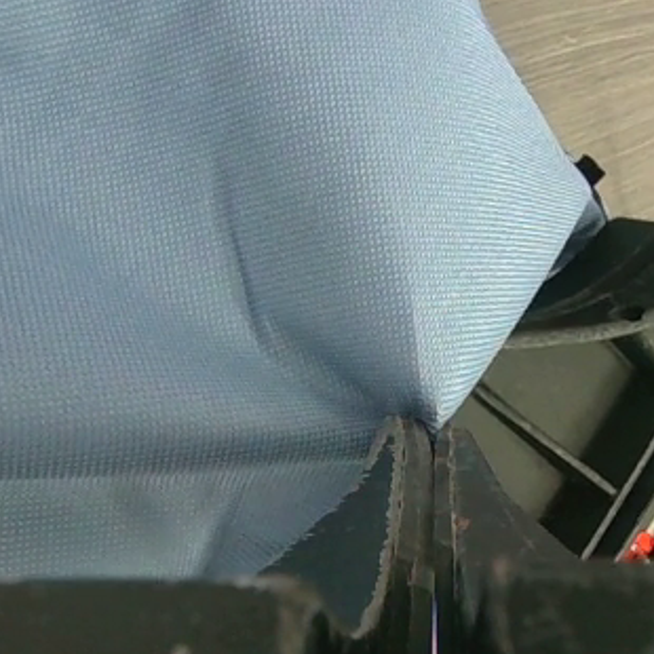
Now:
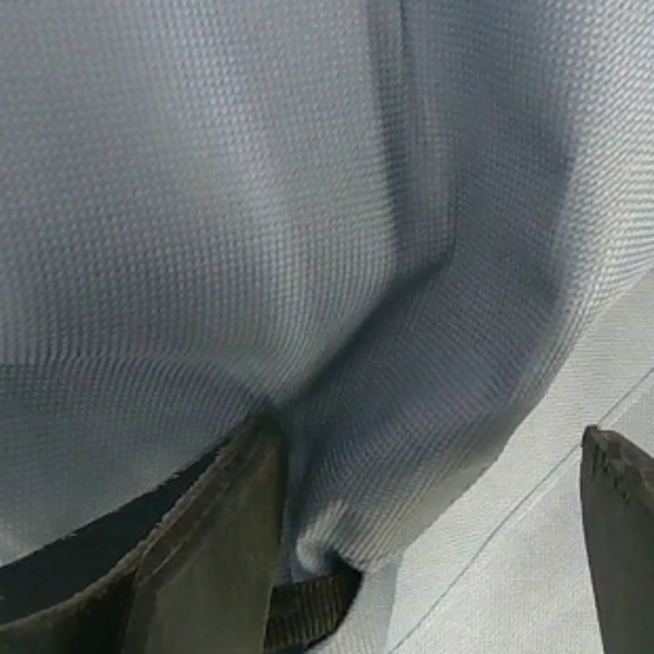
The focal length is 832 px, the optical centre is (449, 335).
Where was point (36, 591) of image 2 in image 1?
on the gripper
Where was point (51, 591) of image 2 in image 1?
on the gripper
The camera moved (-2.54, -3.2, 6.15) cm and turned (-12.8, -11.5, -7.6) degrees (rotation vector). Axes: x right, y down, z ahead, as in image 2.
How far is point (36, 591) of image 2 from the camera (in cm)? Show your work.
Match in image 1: it moves with the camera, so can't triangulate
Depth by eye ≈ 7.2 cm
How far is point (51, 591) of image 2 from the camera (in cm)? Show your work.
Match in image 1: it moves with the camera, so can't triangulate
Depth by eye ≈ 7.2 cm
